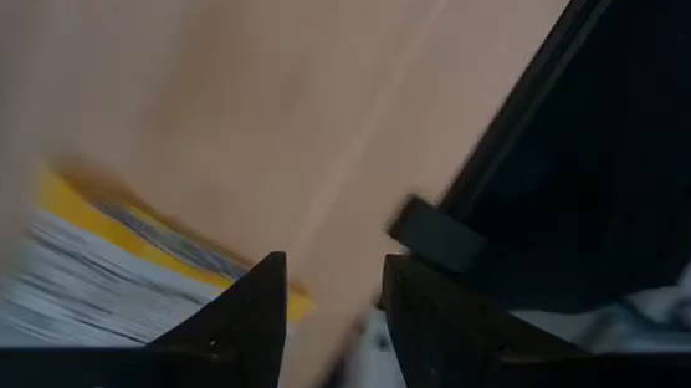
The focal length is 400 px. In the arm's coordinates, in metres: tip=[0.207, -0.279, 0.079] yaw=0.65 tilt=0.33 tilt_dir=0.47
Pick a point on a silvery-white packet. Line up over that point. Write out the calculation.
Silvery-white packet: at (126, 279)
Spot straight below the gripper: (261, 167)
Gap right in the image ~ -0.069 m
Gap up in the image ~ -0.053 m
Image right, in the arm's axes = (cos(yaw), sin(yaw)) = (cos(0.65), sin(0.65)) = (0.796, 0.605)
Image up, in the arm's axes = (-sin(yaw), cos(yaw)) = (-0.605, 0.796)
Move = gap right * image right + gap up * image up = -0.069 * (0.796, 0.605) + (-0.053) * (-0.605, 0.796) = (-0.023, -0.084) m
Goal = tip + move = (0.207, -0.279) + (-0.023, -0.084) = (0.184, -0.363) m
Distance to move = sqrt((-0.023)**2 + (-0.084)**2) = 0.087 m
Lined up before the move (within 0.02 m)? 0.087 >= 0.02, so no
